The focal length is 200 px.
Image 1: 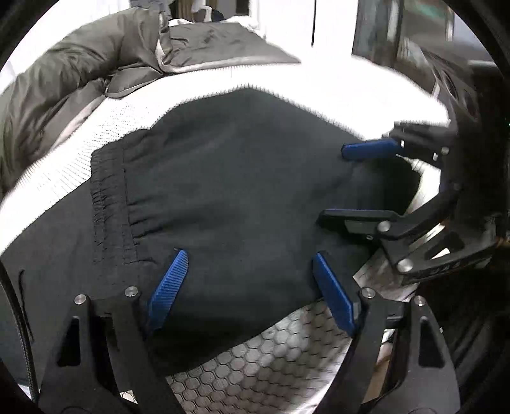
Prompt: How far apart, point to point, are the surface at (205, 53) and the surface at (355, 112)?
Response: 52.5 centimeters

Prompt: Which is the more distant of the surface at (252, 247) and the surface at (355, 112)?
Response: the surface at (355, 112)

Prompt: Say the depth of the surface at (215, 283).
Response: 12.0 centimeters

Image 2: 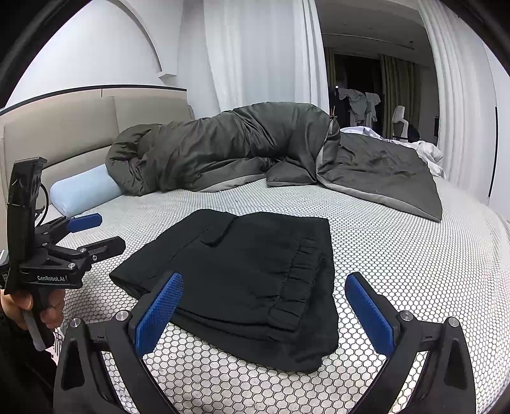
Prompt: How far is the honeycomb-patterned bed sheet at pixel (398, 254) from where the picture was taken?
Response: 29.4 centimeters

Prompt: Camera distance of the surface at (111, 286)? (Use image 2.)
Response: 23.1 centimeters

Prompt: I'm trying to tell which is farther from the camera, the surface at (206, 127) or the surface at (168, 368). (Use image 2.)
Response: the surface at (206, 127)

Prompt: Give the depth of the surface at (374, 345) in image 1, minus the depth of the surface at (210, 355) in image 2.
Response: -11.4 centimeters

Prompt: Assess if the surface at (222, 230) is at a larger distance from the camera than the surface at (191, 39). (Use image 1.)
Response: nope

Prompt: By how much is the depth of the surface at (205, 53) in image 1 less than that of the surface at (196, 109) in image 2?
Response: 143.7 centimeters

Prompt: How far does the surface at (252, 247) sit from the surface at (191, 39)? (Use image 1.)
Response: 91.5 centimeters

